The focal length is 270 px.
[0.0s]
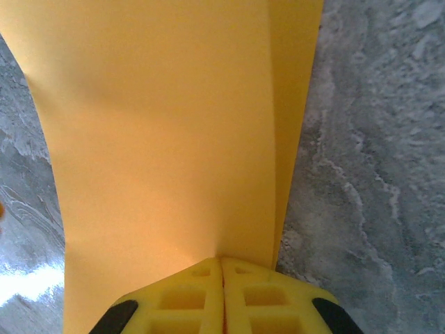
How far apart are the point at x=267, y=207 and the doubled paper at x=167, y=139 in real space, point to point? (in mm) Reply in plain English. Estimated: 35 mm.
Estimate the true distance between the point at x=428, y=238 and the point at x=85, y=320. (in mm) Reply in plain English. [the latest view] About 176 mm, straight-line.
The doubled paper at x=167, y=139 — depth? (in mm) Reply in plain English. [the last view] It's 80 mm away.
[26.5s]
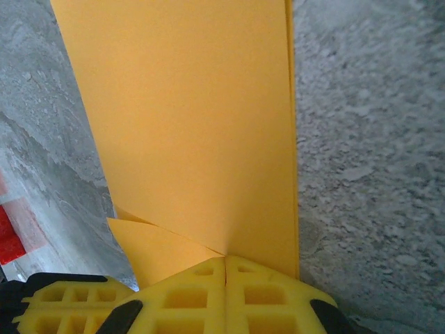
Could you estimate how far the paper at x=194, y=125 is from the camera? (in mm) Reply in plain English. 83 mm or so.
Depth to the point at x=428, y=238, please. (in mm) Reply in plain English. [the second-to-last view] Looks like 61 mm.
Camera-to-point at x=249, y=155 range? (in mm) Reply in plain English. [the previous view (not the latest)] Approximately 70 mm.
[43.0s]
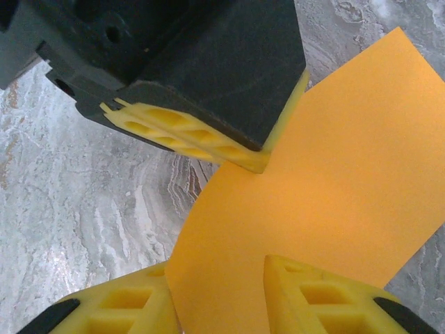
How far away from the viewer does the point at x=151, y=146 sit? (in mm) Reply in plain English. Somewhere near 165 mm.
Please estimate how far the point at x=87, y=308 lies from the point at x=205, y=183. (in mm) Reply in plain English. About 101 mm, straight-line.
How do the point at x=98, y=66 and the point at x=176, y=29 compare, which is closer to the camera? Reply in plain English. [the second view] The closer one is the point at x=176, y=29.
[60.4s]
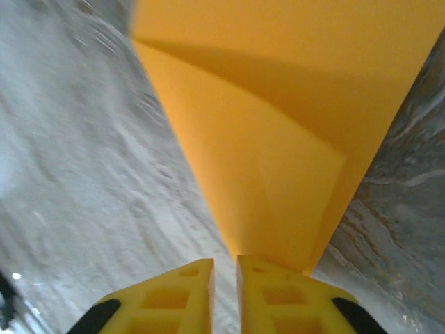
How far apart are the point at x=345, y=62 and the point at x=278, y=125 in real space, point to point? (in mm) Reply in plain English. Best guess: 25 mm.
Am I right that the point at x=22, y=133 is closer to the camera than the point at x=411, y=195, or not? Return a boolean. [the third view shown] false
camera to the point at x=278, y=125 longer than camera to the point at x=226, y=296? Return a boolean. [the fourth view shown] false
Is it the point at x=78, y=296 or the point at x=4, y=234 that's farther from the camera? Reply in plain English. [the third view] The point at x=4, y=234, by depth.
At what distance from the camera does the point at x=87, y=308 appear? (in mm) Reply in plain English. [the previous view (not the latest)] Around 60 mm.
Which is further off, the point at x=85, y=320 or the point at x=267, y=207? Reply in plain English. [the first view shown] The point at x=85, y=320, by depth.
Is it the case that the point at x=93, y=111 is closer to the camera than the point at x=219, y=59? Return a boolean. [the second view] false
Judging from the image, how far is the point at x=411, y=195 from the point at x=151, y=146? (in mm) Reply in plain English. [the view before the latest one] The distance is about 146 mm.
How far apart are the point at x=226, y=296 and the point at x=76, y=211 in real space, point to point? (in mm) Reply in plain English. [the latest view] ~110 mm
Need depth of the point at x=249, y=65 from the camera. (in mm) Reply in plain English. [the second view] It's about 64 mm away.
